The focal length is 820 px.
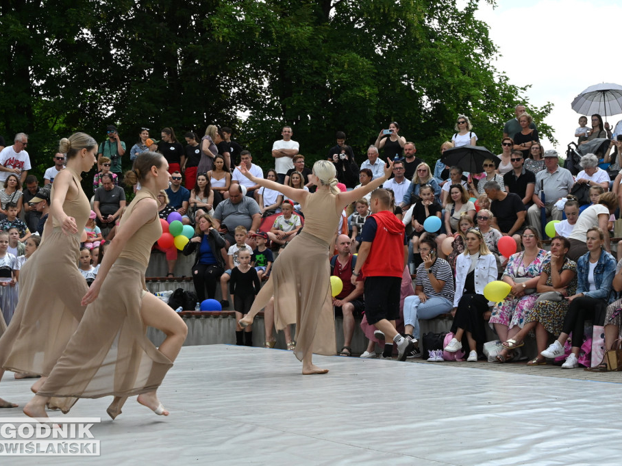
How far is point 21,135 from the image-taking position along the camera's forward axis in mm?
17776

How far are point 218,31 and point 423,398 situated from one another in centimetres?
1777

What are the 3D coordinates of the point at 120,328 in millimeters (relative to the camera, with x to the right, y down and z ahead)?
(-1190, 594, 5105)

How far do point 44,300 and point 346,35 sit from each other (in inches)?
824

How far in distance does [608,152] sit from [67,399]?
1261 cm

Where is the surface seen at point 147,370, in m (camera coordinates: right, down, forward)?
(-1.02, 0.86, 5.10)

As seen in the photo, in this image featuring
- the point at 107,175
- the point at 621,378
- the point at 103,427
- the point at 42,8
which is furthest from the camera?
the point at 42,8

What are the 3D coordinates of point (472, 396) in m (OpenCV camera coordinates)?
(1.27, 1.29, 6.48)

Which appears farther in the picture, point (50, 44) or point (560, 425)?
point (50, 44)

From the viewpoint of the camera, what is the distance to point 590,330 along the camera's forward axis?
388 inches

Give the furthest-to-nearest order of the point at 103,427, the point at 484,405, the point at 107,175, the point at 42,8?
the point at 42,8 → the point at 107,175 → the point at 484,405 → the point at 103,427

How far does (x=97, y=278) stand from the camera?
4984 mm

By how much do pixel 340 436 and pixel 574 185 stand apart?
33.0 ft

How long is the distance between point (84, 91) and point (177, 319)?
21036mm

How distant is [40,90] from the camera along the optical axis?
2419 cm

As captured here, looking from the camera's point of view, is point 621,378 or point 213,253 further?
point 213,253

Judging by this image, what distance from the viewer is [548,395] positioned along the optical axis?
654cm

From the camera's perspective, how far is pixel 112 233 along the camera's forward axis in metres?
14.9

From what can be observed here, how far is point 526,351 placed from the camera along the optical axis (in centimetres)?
1065

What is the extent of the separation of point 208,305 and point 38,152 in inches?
470

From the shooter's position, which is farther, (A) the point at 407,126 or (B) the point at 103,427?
(A) the point at 407,126

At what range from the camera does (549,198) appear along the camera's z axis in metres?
13.9

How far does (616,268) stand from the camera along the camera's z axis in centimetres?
981
